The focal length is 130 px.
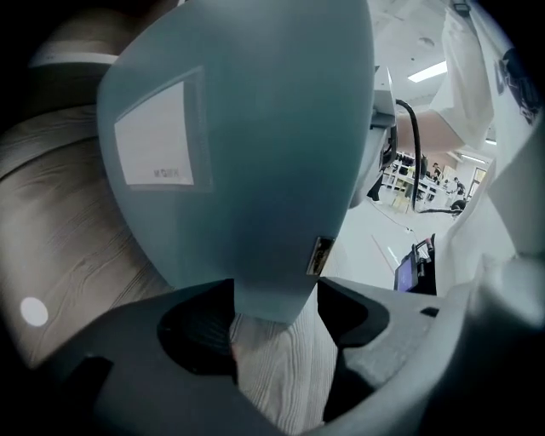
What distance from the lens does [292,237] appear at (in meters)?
0.07

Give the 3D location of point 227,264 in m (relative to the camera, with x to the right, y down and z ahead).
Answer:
(-0.035, 0.037, 0.092)

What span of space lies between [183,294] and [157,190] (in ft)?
0.29

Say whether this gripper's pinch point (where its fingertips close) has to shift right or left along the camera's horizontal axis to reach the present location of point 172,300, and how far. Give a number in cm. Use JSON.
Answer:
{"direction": "left", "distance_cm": 5.1}

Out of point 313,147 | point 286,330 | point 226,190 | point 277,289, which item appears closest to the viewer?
point 313,147

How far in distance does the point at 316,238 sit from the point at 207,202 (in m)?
0.06

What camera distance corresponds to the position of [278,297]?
0.338ft

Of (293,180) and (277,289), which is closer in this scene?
(293,180)

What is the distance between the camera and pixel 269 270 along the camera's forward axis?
87mm

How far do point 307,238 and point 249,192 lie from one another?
0.04 meters

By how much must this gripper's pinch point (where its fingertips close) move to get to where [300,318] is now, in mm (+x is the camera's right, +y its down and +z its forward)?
(33, 106, 56)

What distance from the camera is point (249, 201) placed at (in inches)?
2.45

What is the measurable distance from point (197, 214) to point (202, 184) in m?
0.02

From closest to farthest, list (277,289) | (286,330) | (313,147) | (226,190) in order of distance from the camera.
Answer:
(313,147) < (226,190) < (277,289) < (286,330)

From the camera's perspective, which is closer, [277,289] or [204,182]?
[204,182]

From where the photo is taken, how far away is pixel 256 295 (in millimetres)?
106

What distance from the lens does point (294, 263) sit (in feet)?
0.26

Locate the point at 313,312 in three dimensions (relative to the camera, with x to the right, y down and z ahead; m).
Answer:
(0.065, 0.155, 0.174)

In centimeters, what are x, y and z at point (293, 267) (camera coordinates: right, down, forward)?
(1.3, 3.4, 8.1)

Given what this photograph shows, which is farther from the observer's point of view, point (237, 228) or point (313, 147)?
point (237, 228)

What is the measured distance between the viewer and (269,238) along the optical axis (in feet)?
0.23

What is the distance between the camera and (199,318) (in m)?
0.04

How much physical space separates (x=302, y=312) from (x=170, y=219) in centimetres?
21.7

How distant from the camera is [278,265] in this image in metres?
0.08

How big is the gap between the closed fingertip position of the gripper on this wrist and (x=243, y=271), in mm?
37

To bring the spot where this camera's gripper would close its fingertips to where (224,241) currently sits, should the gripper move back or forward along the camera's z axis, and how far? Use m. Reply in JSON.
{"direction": "back", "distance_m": 0.030}

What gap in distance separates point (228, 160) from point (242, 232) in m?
0.04
